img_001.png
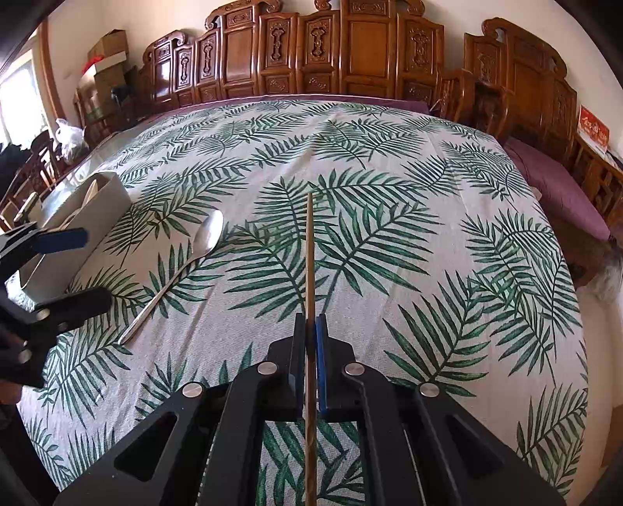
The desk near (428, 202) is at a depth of twenty-two centimetres.
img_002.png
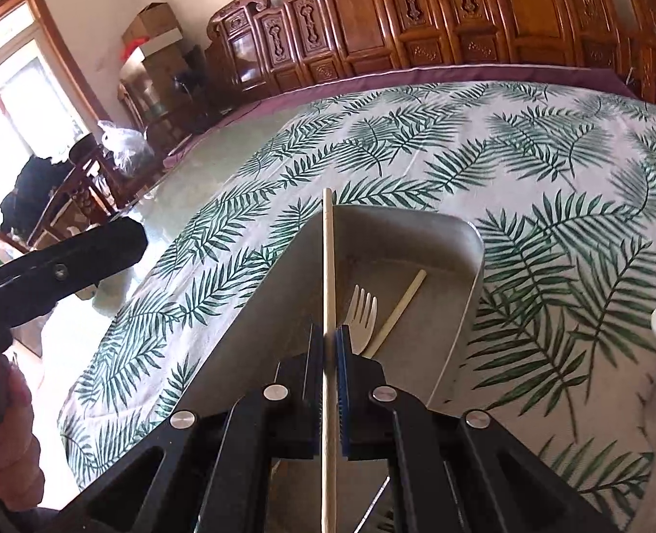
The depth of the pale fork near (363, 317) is twenty centimetres.
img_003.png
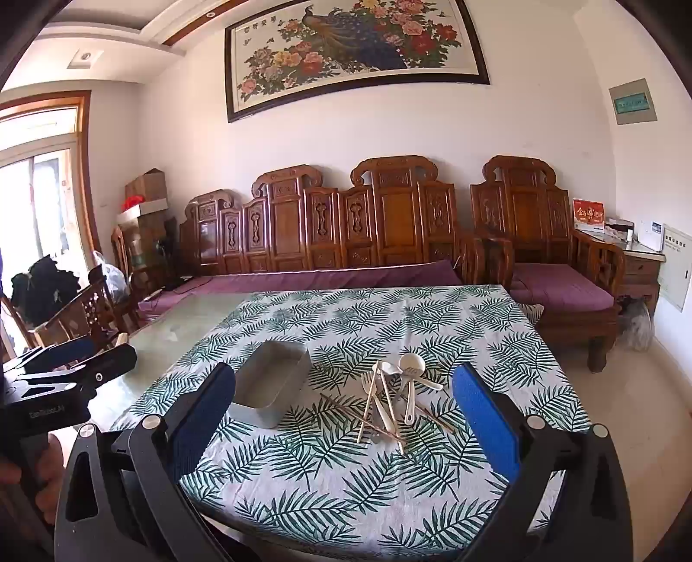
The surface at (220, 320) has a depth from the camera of eighty-five centimetres.
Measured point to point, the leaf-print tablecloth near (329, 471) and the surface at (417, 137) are one hundred sixty-three centimetres apart.
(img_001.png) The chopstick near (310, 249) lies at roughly sixteen centimetres from the camera.
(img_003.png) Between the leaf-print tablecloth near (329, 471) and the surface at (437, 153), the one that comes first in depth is the leaf-print tablecloth near (329, 471).
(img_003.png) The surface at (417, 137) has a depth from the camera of one hundred thirty-five centimetres.
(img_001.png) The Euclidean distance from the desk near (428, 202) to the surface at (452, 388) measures eighteen centimetres.
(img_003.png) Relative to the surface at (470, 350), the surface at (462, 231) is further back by seventy-nine centimetres.
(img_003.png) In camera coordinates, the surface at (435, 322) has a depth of sixty-eight centimetres.
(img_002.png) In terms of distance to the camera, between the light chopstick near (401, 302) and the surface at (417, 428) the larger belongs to the light chopstick near (401, 302).
